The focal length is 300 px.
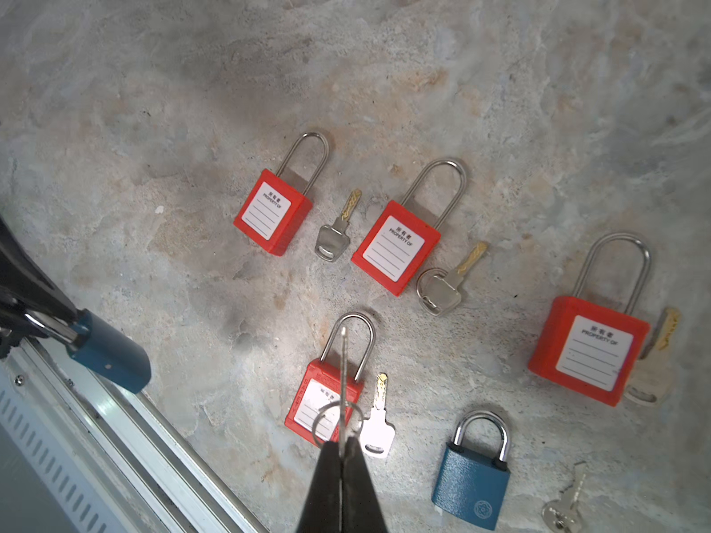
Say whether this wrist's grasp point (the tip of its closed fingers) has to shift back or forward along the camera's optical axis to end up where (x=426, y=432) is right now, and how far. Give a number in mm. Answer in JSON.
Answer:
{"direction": "forward", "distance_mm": 108}

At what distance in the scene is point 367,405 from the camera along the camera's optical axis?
0.207 m

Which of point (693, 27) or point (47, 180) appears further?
point (47, 180)

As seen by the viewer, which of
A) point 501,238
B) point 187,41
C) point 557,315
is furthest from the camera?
point 187,41

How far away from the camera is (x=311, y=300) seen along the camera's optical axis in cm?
22.2

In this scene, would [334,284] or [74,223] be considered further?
[74,223]

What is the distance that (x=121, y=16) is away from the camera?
0.921ft

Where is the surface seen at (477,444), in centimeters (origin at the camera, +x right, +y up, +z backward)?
(7.8, -10.8, -19.2)

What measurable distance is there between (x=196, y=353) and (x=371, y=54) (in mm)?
256

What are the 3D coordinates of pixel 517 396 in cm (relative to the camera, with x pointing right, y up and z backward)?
(10.1, -7.7, -19.1)

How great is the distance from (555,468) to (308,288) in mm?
190

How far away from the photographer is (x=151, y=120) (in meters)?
0.264

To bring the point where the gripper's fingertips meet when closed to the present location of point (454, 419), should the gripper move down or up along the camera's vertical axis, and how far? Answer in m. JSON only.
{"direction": "down", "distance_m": 0.038}

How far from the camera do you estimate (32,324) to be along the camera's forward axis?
125 mm

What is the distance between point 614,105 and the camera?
7.79 inches

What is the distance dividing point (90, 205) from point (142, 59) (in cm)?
13.5

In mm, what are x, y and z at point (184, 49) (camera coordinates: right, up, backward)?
(-150, 177, -263)

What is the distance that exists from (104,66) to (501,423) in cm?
43.3

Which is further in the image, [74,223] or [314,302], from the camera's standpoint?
[74,223]

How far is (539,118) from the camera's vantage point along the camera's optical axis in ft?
0.672

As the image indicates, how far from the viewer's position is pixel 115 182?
0.875 ft

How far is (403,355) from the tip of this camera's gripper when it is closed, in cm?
12.2

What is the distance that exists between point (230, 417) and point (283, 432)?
4.6 centimetres

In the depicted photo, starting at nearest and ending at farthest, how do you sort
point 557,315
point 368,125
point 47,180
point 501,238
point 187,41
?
point 557,315
point 501,238
point 368,125
point 187,41
point 47,180

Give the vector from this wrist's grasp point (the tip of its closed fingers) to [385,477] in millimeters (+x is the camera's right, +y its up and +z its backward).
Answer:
(28, -80, -110)

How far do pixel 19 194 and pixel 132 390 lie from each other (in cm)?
29.7

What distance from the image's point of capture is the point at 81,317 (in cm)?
14.4
